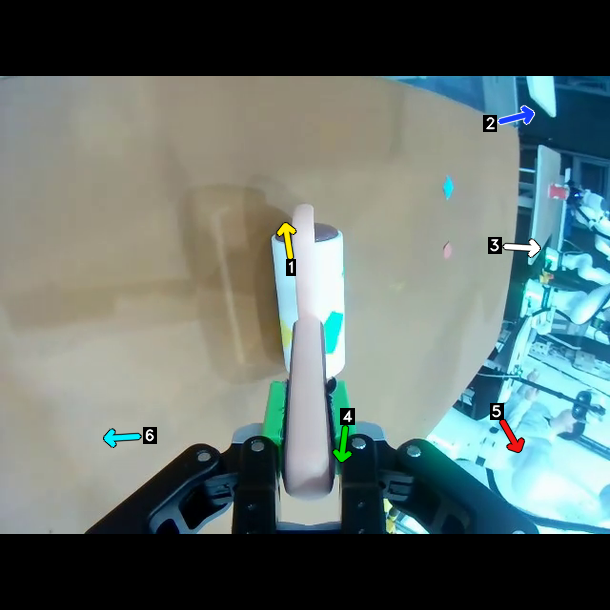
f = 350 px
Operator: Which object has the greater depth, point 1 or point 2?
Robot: point 2
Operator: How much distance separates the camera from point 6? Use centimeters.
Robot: approximately 17.9 cm
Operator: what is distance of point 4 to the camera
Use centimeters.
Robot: approximately 10.4 cm
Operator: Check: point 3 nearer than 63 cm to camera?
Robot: no
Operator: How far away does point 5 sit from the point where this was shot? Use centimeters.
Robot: approximately 75.6 cm
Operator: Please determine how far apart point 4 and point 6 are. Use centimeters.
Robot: approximately 15.6 cm
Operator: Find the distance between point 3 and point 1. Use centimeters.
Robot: approximately 178.9 cm
